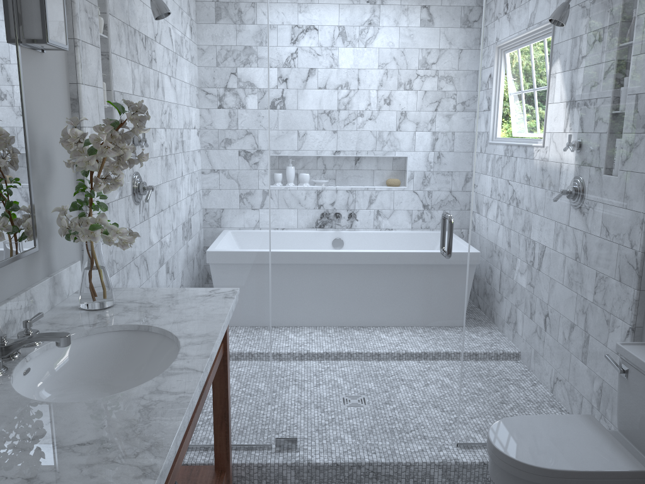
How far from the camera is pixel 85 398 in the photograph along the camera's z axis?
160 cm

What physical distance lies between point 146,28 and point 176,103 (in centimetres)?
81

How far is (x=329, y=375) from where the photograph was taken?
466cm

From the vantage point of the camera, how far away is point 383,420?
4.21 m

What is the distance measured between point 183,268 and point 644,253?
171 inches

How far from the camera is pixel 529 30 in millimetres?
6090

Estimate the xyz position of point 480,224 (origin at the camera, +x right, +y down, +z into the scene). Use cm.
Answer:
(173, -19, 612)

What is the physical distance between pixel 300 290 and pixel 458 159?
2542 millimetres

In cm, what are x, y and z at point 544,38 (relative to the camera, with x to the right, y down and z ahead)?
(239, -219, 602)

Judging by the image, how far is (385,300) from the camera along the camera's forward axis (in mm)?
5343

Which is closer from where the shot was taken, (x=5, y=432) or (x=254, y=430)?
(x=5, y=432)

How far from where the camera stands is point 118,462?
1.05 m

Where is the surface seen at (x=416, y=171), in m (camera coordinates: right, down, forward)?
(1.08, -0.80, 6.38)

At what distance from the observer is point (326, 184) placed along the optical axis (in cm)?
641

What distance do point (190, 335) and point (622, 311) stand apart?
4082 mm

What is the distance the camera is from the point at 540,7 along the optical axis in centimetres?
607

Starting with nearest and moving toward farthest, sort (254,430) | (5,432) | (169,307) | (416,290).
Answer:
(5,432), (169,307), (254,430), (416,290)

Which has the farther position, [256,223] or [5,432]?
[256,223]

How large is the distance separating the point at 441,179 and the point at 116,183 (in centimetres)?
497

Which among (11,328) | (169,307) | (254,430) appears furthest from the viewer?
(254,430)

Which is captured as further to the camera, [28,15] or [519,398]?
[519,398]

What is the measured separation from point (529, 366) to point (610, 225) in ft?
4.71

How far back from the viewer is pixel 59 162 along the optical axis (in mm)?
2041
